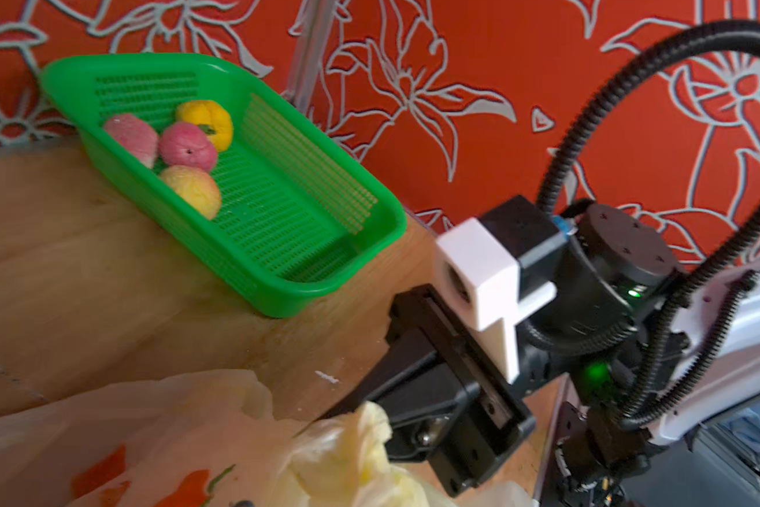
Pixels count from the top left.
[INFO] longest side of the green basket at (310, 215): 37.2 centimeters
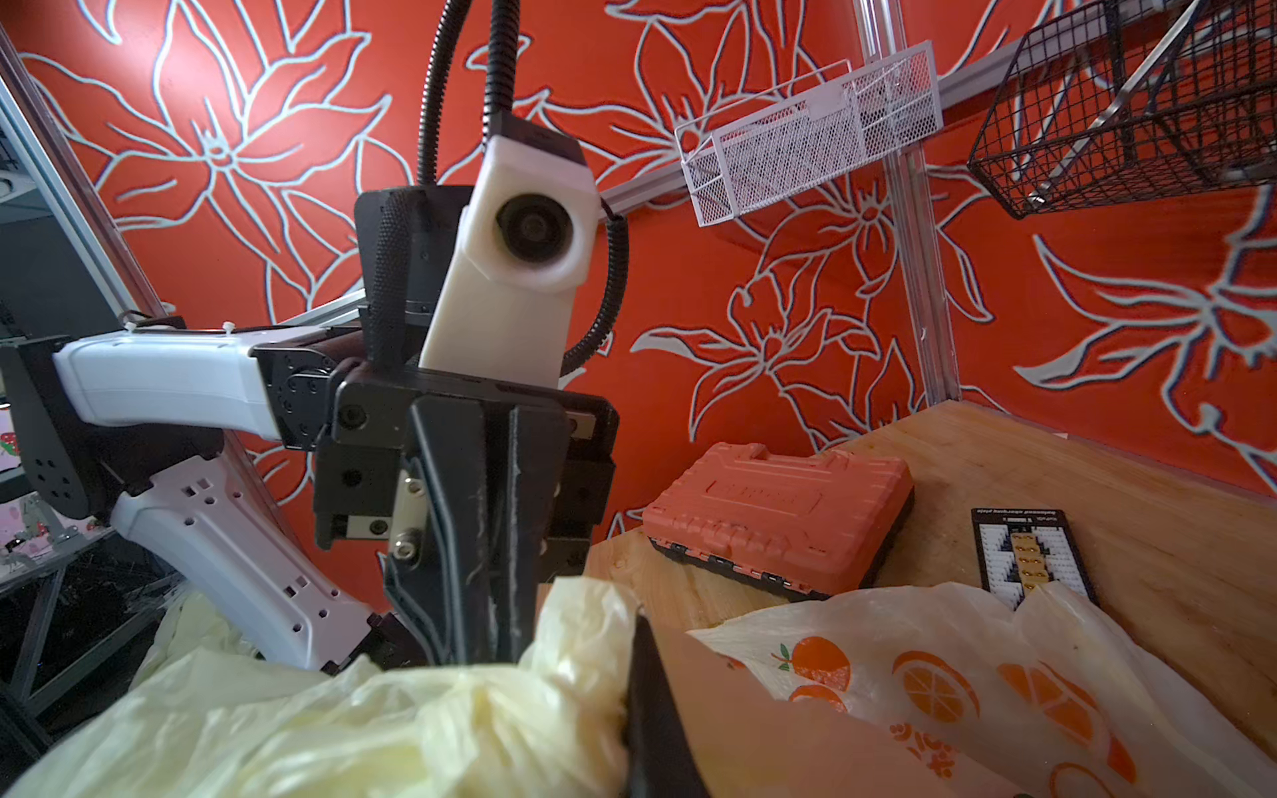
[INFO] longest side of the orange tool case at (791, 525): 28.2 centimeters
